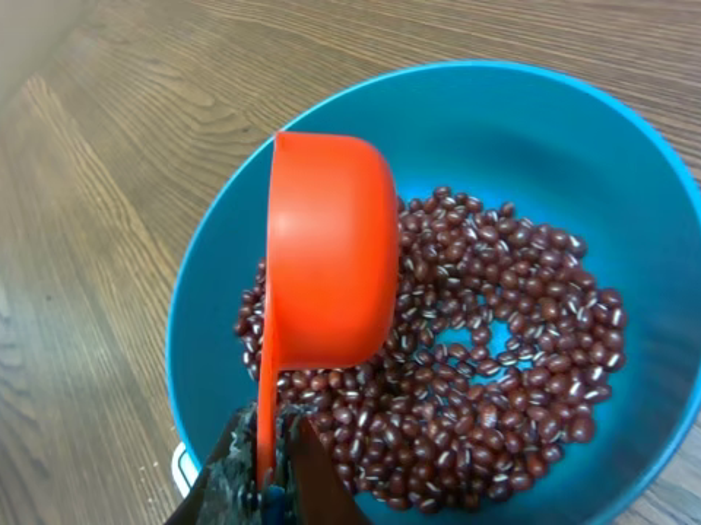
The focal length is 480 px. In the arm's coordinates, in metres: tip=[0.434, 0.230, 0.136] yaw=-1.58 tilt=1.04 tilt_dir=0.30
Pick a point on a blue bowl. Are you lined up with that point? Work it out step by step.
Blue bowl: pixel (500, 130)
Going straight down, the gripper lands at: (402, 478)
Error right in the picture ≈ 0.059 m
Error up in the picture ≈ 0.114 m
Picture right, in the arm's axes = (cos(yaw), sin(yaw)) = (cos(-1.58), sin(-1.58)) = (-0.009, -1.000)
Picture up, in the arm's axes = (-sin(yaw), cos(yaw)) = (1.000, -0.009)
Move = error right × picture right + error up × picture up = 0.059 × (-0.009, -1.000) + 0.114 × (1.000, -0.009) = (0.113, -0.060) m
Goal = tip + move = (0.434, 0.230) + (0.113, -0.060) = (0.547, 0.170) m
Distance to move = √(0.113² + (-0.060)²) = 0.128 m
Lined up (within 0.02 m)? 0.128 ≥ 0.02, so no
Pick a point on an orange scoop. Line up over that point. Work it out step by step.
Orange scoop: pixel (332, 270)
Going straight down, the gripper lands at: (402, 478)
Error right in the picture ≈ 0.015 m (measured in the arm's xy plane; from this camera angle, the point appears left of the landing spot)
Error up in the picture ≈ 0.031 m
Picture right, in the arm's axes = (cos(yaw), sin(yaw)) = (cos(-1.58), sin(-1.58)) = (-0.009, -1.000)
Picture up, in the arm's axes = (-sin(yaw), cos(yaw)) = (1.000, -0.009)
Move = error right × picture right + error up × picture up = 0.015 × (-0.009, -1.000) + 0.031 × (1.000, -0.009) = (0.031, -0.015) m
Goal = tip + move = (0.434, 0.230) + (0.031, -0.015) = (0.465, 0.215) m
Distance to move = √(0.031² + (-0.015)²) = 0.034 m
Lined up to begin with (within 0.02 m)? 0.034 ≥ 0.02, so no
